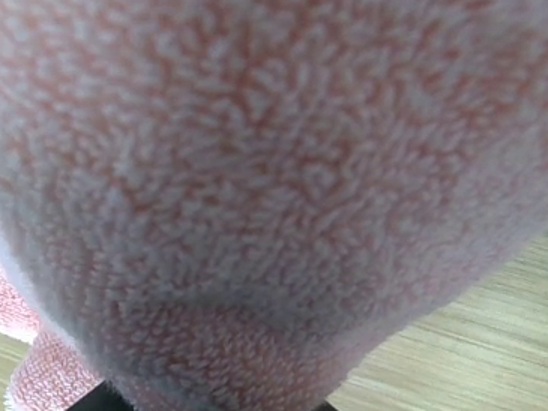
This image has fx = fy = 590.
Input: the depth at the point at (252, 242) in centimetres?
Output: Around 6.7 cm
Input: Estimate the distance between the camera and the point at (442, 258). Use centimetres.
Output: Around 7.6 cm
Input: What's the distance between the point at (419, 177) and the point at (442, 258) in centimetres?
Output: Around 1.4 cm
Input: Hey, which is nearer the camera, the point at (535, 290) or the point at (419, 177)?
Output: The point at (419, 177)
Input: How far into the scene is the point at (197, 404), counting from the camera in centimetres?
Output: Around 7.9 cm
